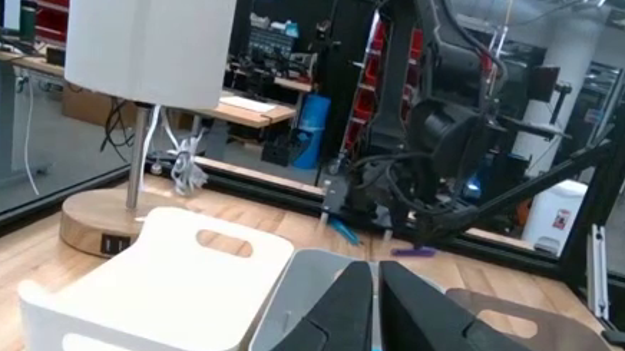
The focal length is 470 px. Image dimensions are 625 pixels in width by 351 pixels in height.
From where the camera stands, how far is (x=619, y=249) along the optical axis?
3.159 meters

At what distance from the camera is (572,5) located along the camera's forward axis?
13.180ft

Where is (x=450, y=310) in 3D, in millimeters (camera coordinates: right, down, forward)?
(23, 23, 76)

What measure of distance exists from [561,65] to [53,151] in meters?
4.022

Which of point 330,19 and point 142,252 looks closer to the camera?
point 142,252

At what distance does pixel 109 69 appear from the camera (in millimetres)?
440

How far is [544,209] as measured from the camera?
11.049 feet

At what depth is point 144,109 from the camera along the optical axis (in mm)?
502

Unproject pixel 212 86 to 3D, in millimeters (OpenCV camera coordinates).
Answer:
(-104, -92, 497)

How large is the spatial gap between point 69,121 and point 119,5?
3764 mm

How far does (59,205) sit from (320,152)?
3.112 meters

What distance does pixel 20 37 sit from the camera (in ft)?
7.577

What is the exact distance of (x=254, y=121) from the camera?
1.849 meters

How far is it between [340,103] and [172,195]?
2.994m

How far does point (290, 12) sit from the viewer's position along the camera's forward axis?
3.551 m

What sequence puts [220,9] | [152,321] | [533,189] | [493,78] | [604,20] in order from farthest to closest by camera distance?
[604,20]
[533,189]
[493,78]
[220,9]
[152,321]

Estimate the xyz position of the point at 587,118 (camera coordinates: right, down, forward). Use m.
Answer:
(2.230, -0.467, 3.678)

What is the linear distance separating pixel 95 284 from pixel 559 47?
4.500 metres

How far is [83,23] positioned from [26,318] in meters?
0.287

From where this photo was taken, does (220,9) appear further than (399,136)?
No

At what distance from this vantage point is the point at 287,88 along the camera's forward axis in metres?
3.569

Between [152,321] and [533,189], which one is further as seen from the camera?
[533,189]

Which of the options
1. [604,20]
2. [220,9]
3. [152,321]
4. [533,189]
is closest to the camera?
[152,321]
